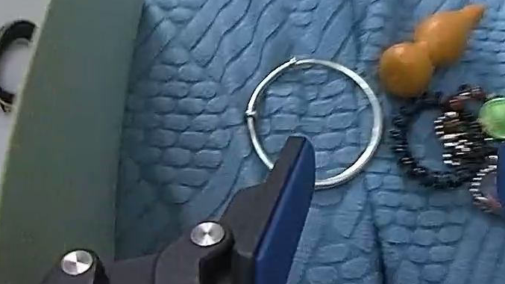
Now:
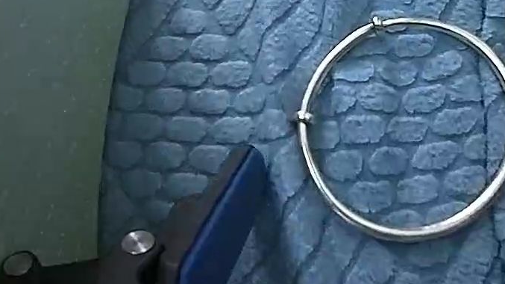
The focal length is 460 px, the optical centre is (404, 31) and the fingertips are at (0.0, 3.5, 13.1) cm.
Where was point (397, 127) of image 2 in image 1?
[305, 123]
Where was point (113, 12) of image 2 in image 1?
[127, 48]
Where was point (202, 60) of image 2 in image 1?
[185, 81]
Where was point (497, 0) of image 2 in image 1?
[367, 50]
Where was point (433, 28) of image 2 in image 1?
[327, 66]
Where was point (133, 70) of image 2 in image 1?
[139, 86]
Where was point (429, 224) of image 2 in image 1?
[324, 179]
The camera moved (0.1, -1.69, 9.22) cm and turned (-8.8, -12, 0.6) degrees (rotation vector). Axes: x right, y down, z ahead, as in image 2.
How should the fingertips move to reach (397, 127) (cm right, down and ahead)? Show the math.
Same point in image 1: (305, 123)
Lens distortion: small
Without the rotation = (305, 123) rotated by (8.8, 12, -0.6) degrees = (404, 50)
Shift in y = 50 − 127 = -77 px
Pixels from centre = 50 − 31 = 19 px
Depth = (focal length × move down − pixels from centre × move ahead) ÷ shift = (460 × (-1.69) − 19 × 9.22) ÷ (-77) = (-777.4 − 175.18) ÷ (-77) = -952.58 ÷ (-77) = 12.4 cm
Right of the camera = (x − centre x) × depth ÷ focal length = (397 − 404) × 12.4 ÷ 460 = -0.2 cm
Down from the camera = (y − centre y) × depth ÷ focal length = (127 − 31) × 12.4 ÷ 460 = 2.6 cm
Offset = (right, down, depth) − fingertips = (-0.2, 2.6, 12.4) − (0.0, 3.5, 13.1) = (-0.2, -0.9, -0.7) cm
Between the fingers? yes
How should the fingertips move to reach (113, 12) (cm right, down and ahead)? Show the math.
Same point in image 1: (127, 48)
Lens distortion: significant, but it mostly cancels in the depth
Without the rotation = (127, 48) rotated by (8.8, 12, -0.6) degrees = (244, -19)
Shift in x = 244 − 113 = 131 px
Pixels from centre = 244 − 404 = -160 px
Depth = (focal length × move right − pixels from centre × move ahead) ÷ shift = (460 × 0.1 − (-160) × 9.22) ÷ 131 = (46 − (-1475.2)) ÷ 131 = 1521.2 ÷ 131 = 11.6 cm
Right of the camera ≈ -8.5 cm
Down from the camera ≈ -0.6 cm
Offset = (right, down, depth) − fingertips = (-8.5, -0.6, 11.6) − (0.0, 3.5, 13.1) = (-8.5, -4.1, -1.5) cm
Between the fingers? no
